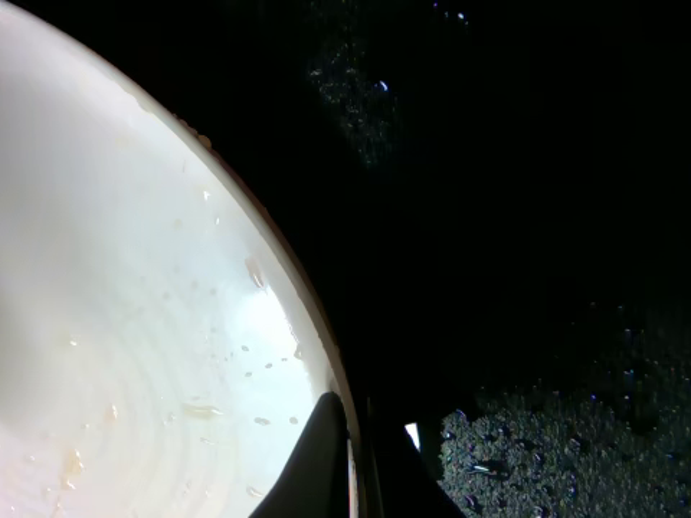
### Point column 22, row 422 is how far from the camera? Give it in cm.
13.4 cm

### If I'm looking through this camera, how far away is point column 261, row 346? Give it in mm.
103 mm

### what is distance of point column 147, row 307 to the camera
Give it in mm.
109 mm

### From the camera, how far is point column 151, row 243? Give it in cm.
10.4 cm

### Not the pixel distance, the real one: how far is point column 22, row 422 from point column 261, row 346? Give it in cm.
8.6 cm

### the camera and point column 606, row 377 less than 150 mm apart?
Yes

